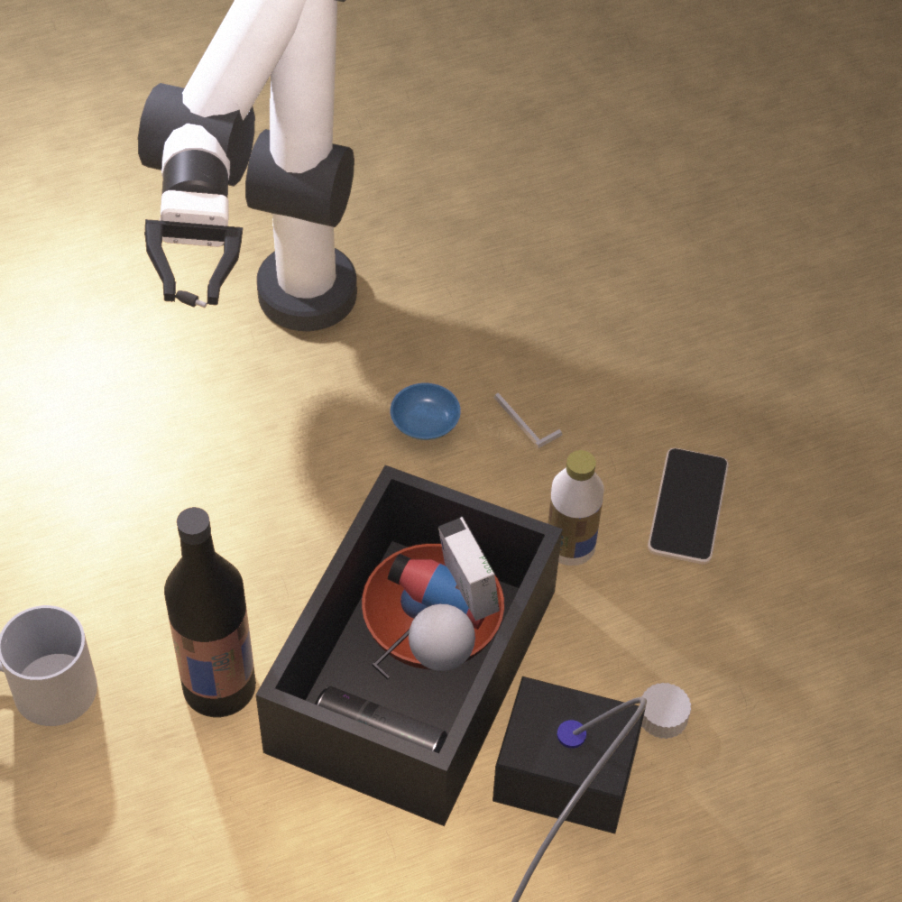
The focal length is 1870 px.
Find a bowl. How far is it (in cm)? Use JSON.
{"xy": [425, 411], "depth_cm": 215.0}
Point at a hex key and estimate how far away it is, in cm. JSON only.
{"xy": [524, 426], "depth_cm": 213.6}
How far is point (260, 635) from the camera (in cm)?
197.3
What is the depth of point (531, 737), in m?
1.817
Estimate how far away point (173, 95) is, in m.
1.969
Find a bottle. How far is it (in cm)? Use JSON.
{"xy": [576, 508], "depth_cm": 194.7}
